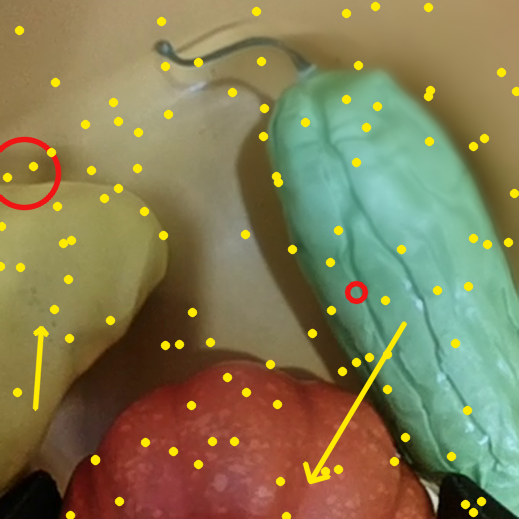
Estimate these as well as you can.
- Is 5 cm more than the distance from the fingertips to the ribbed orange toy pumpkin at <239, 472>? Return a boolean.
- True
